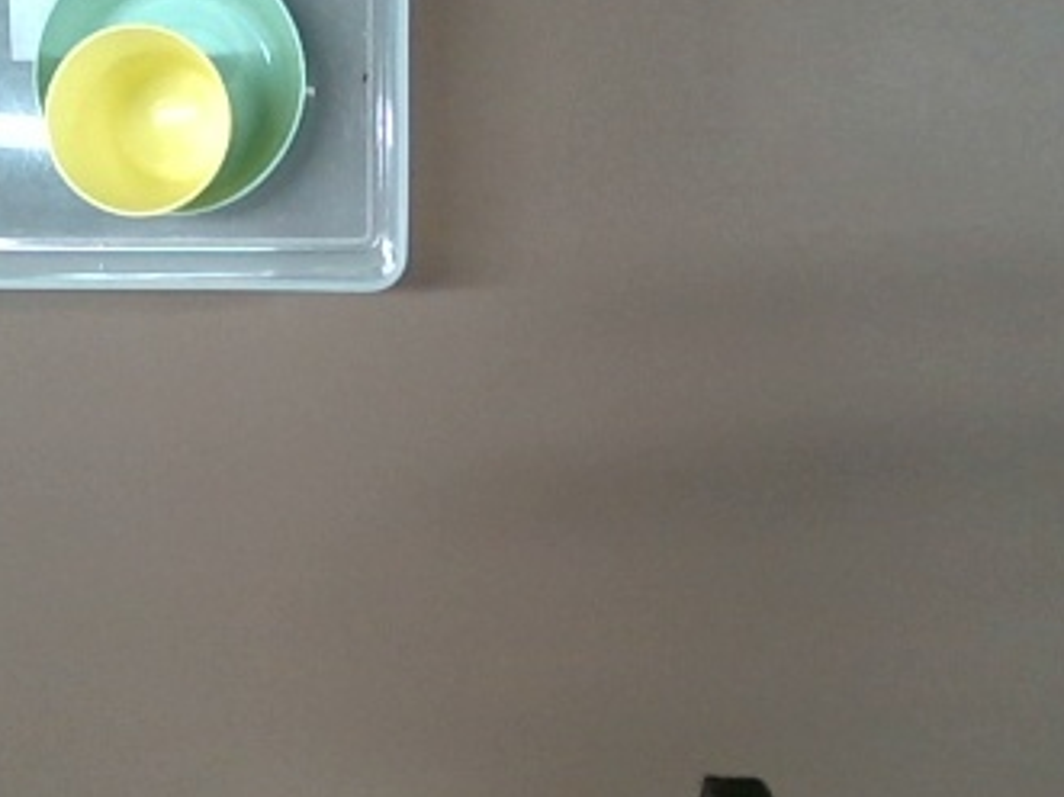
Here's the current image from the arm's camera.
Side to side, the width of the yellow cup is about 7.4 cm.
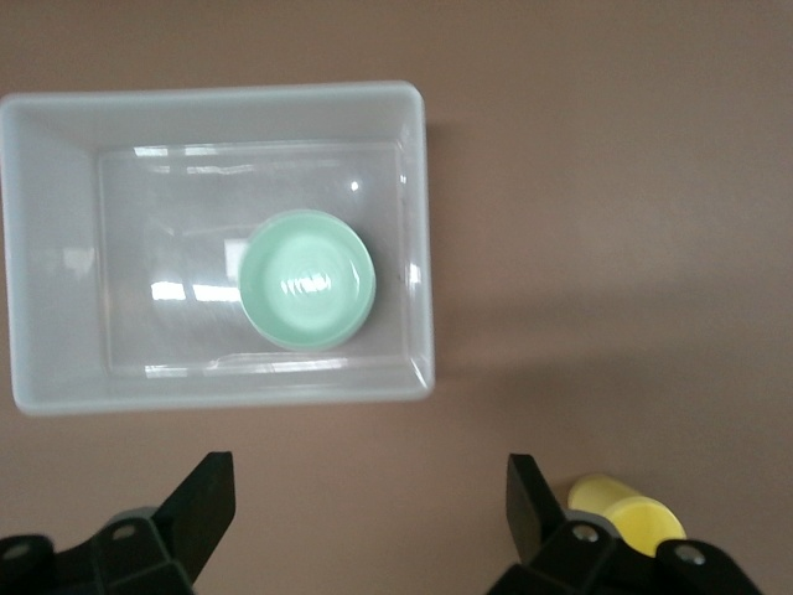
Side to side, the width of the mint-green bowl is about 12.8 cm.
